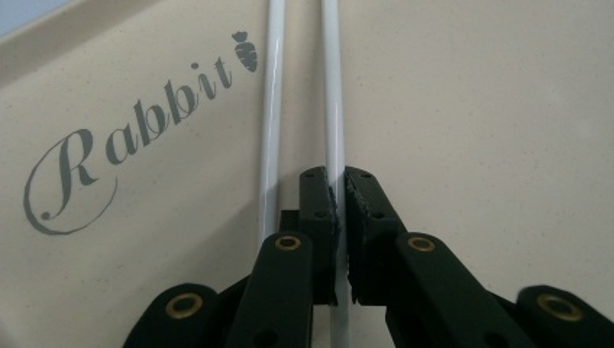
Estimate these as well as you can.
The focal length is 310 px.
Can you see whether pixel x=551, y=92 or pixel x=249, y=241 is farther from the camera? pixel x=551, y=92
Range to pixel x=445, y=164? 12.3 cm
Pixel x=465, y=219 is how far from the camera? 11.7 cm
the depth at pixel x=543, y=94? 13.9 cm
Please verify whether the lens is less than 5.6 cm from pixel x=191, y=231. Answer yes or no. no
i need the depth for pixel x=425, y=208 11.7 cm
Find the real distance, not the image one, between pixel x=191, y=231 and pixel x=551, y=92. 16.3 cm
